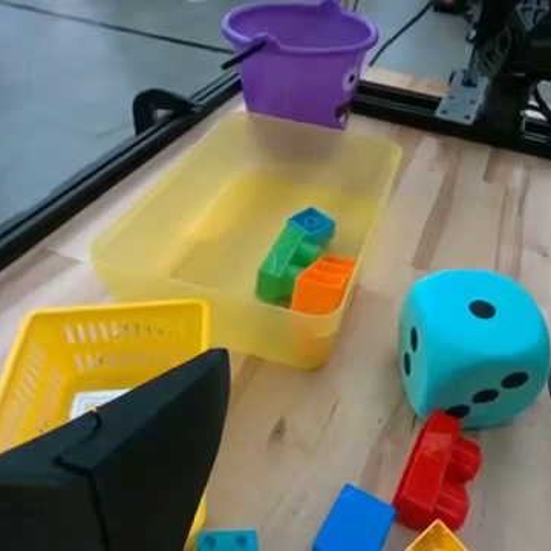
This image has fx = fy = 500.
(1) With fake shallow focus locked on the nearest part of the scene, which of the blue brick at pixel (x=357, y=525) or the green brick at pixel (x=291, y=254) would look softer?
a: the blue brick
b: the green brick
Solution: b
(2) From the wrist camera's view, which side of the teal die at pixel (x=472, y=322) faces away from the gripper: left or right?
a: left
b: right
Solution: b
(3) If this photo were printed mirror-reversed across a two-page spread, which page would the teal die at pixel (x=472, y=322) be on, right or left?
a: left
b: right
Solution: a
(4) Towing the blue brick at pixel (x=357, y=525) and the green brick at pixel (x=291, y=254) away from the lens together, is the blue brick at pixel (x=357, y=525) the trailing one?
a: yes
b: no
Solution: a
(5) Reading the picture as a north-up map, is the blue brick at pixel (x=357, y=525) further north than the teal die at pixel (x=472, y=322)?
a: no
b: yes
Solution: a
